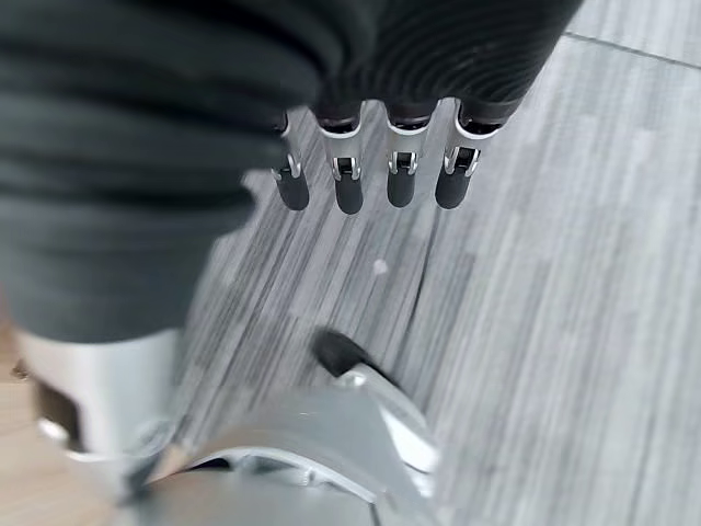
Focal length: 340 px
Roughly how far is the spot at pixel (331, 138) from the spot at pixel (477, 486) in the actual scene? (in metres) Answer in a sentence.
As the crow flies, the spot at pixel (331, 138) to the spot at pixel (477, 486) is 0.601 m.
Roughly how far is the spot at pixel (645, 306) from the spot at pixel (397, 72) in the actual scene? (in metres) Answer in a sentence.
As the crow flies, the spot at pixel (645, 306) to the spot at pixel (397, 72) is 0.735 m.
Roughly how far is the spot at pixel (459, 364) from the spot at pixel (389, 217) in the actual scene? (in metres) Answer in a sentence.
As the crow flies, the spot at pixel (459, 364) to the spot at pixel (389, 217) is 0.291 m.
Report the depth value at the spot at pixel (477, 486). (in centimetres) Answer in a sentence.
Relative to the camera, the spot at pixel (477, 486) sits at a depth of 54.4 cm.
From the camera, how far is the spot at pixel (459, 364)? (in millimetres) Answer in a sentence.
From where the picture was taken, the spot at pixel (459, 364) is about 585 mm away.
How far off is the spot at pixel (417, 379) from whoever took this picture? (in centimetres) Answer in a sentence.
Relative to the camera, the spot at pixel (417, 379) sits at a depth of 58.4 cm.
